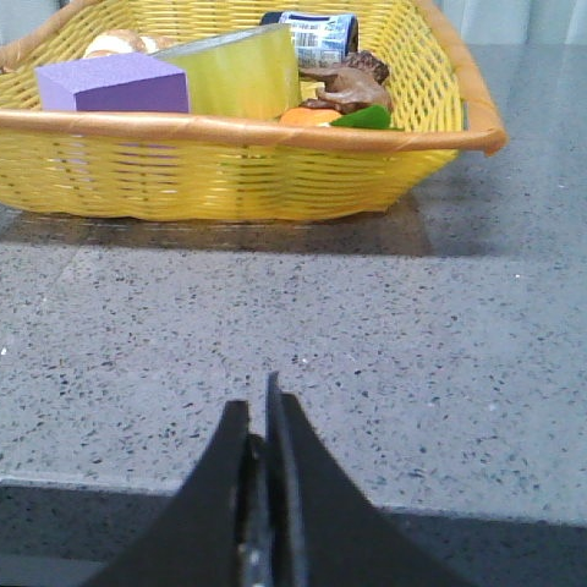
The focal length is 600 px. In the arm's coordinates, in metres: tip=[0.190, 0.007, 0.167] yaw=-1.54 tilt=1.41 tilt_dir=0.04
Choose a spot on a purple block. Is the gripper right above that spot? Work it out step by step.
Purple block: pixel (110, 86)
Where the gripper would land: below the image
Error right in the image ≈ -0.071 m
Error up in the image ≈ 0.214 m
Image right, in the arm's axes = (cos(yaw), sin(yaw)) = (cos(-1.54), sin(-1.54)) = (0.031, -1.000)
Image up, in the arm's axes = (-sin(yaw), cos(yaw)) = (1.000, 0.031)
Move = error right · image right + error up · image up = -0.071 · (0.031, -1.000) + 0.214 · (1.000, 0.031) = (0.212, 0.078) m
New position = tip + move = (0.190, 0.007) + (0.212, 0.078) = (0.402, 0.085) m
Distance to move = √(0.212² + 0.078²) = 0.226 m
Lined up (within 0.02 m)? 0.226 ≥ 0.02, so no
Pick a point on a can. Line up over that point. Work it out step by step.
Can: pixel (317, 34)
Where the gripper would land: below the image
Error right in the image ≈ 0.048 m
Error up in the image ≈ 0.441 m
Image right, in the arm's axes = (cos(yaw), sin(yaw)) = (cos(-1.54), sin(-1.54)) = (0.031, -1.000)
Image up, in the arm's axes = (-sin(yaw), cos(yaw)) = (1.000, 0.031)
Move = error right · image right + error up · image up = 0.048 · (0.031, -1.000) + 0.441 · (1.000, 0.031) = (0.442, -0.034) m
New position = tip + move = (0.190, 0.007) + (0.442, -0.034) = (0.632, -0.027) m
Distance to move = √(0.442² + (-0.034)²) = 0.443 m
Lined up before the move (within 0.02 m)? 0.443 ≥ 0.02, so no
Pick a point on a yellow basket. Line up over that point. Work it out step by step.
Yellow basket: pixel (184, 171)
Where the gripper would land: below the image
Error right in the image ≈ -0.035 m
Error up in the image ≈ 0.180 m
Image right, in the arm's axes = (cos(yaw), sin(yaw)) = (cos(-1.54), sin(-1.54)) = (0.031, -1.000)
Image up, in the arm's axes = (-sin(yaw), cos(yaw)) = (1.000, 0.031)
Move = error right · image right + error up · image up = -0.035 · (0.031, -1.000) + 0.180 · (1.000, 0.031) = (0.179, 0.041) m
New position = tip + move = (0.190, 0.007) + (0.179, 0.041) = (0.369, 0.048) m
Distance to move = √(0.179² + 0.041²) = 0.184 m
Lined up before the move (within 0.02 m)? 0.184 ≥ 0.02, so no
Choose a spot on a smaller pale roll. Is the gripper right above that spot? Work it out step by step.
Smaller pale roll: pixel (115, 42)
Where the gripper would land: below the image
Error right in the image ≈ -0.104 m
Error up in the image ≈ 0.383 m
Image right, in the arm's axes = (cos(yaw), sin(yaw)) = (cos(-1.54), sin(-1.54)) = (0.031, -1.000)
Image up, in the arm's axes = (-sin(yaw), cos(yaw)) = (1.000, 0.031)
Move = error right · image right + error up · image up = -0.104 · (0.031, -1.000) + 0.383 · (1.000, 0.031) = (0.380, 0.116) m
New position = tip + move = (0.190, 0.007) + (0.380, 0.116) = (0.570, 0.123) m
Distance to move = √(0.380² + 0.116²) = 0.397 m
Lined up (within 0.02 m)? 0.397 ≥ 0.02, so no
